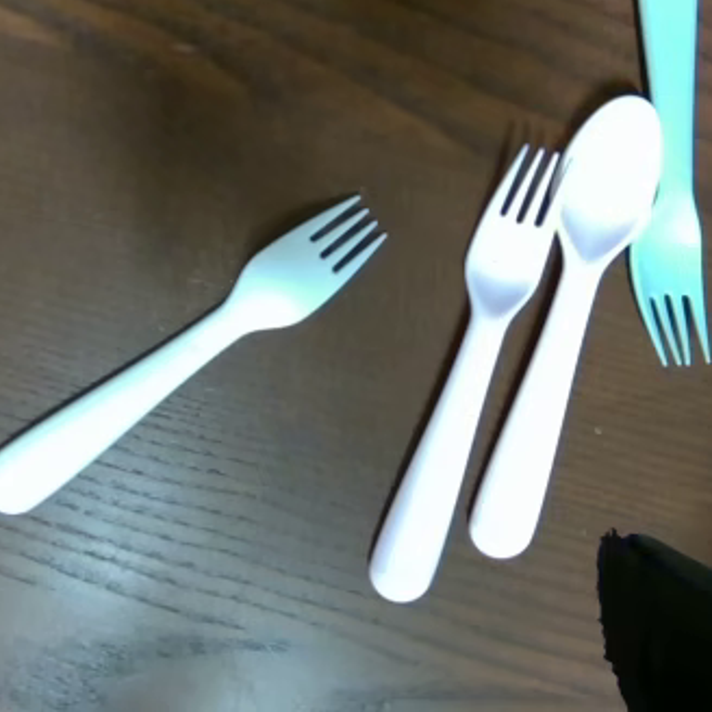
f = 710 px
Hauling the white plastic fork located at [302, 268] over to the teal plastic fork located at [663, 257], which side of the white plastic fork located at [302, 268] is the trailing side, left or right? left
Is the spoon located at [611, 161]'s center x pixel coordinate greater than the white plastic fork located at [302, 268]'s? yes
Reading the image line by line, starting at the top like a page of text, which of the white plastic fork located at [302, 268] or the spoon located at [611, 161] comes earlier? the spoon
